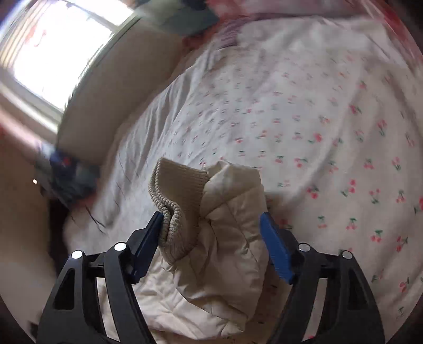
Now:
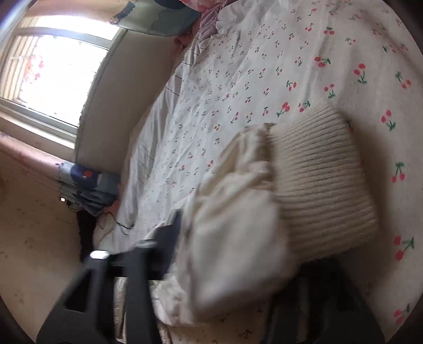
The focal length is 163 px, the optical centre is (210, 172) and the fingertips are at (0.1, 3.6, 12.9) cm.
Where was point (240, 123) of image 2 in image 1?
[268, 141]
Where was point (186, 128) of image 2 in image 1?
[195, 133]
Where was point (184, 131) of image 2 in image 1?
[193, 136]
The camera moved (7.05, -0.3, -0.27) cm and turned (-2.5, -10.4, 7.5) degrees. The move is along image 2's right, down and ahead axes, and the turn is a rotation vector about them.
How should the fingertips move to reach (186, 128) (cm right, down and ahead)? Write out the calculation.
Same point in image 1: (195, 133)
Lens distortion: small
Corrected for the turn = (195, 133) rotated by (2.5, 10.4, -7.5) degrees = (219, 126)
Shift in x = 219 − 186 = 33 px
Pixels from centre = 219 − 210 = 9 px
Depth = (focal length × move right − pixels from centre × move ahead) / shift = (163 × 7.05 − 9 × (-0.27)) / 33 = (1149.15 − (-2.43)) / 33 = 1151.58 / 33 = 34.9 cm
Right of the camera ≈ -5.3 cm
Down from the camera ≈ -9.7 cm
Offset = (right, down, depth) − fingertips = (-5.3, -9.7, 34.9) − (0.1, 3.6, 12.9) = (-5.4, -13.3, 22.0) cm
Between the fingers? no
